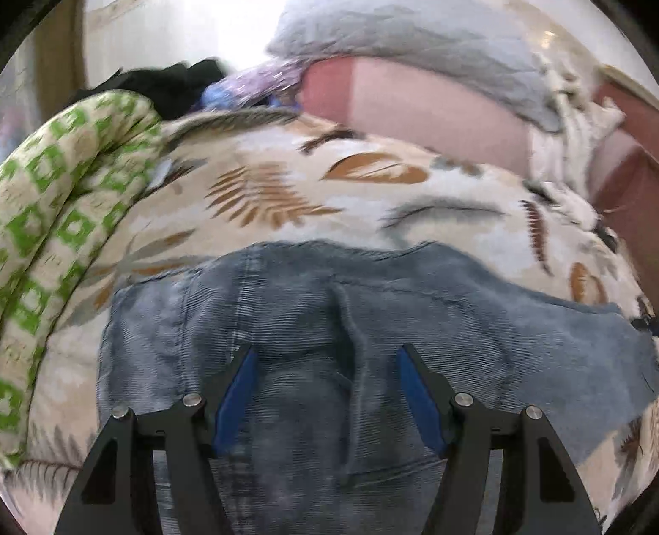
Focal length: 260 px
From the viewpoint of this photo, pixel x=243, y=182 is 11.7 inches away.
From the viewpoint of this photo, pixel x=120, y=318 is 4.7 inches away.
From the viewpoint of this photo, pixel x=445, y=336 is 5.4 inches away.
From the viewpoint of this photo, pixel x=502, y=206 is 13.8 inches away.
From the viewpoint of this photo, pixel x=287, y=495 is 3.0 inches away.
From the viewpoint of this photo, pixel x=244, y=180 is 11.9 inches away.
